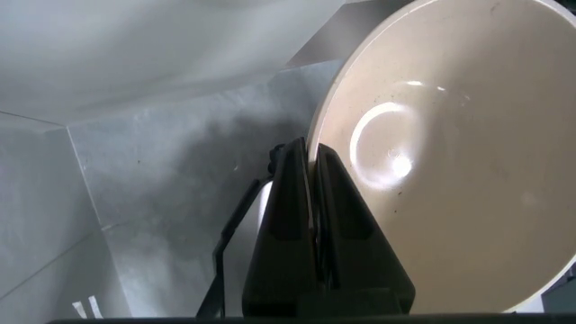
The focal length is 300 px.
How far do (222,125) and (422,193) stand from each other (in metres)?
0.583

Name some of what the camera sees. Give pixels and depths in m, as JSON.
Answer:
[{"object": "bowl", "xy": [440, 153], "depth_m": 0.173}]

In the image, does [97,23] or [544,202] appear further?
[97,23]

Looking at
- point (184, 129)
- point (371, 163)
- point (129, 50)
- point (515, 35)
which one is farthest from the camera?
point (184, 129)

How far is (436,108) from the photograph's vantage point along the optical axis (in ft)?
0.548

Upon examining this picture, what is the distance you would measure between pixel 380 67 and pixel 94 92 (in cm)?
33.5

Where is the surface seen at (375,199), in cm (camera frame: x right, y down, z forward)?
(5.3, 2.0, 17.3)

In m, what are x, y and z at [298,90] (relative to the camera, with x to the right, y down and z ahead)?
(0.031, -0.191, 0.738)

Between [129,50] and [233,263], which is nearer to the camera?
[129,50]

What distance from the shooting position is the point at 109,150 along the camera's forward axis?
63.4 centimetres

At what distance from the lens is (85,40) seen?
0.206 m

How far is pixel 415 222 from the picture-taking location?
17.2cm

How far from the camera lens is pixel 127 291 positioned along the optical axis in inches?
27.04

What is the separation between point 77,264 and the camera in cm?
51.3

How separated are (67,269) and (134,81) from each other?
35.6 cm

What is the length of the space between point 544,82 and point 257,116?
62.0cm

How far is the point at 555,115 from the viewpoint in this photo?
5.45 inches

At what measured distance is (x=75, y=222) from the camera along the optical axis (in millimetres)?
543
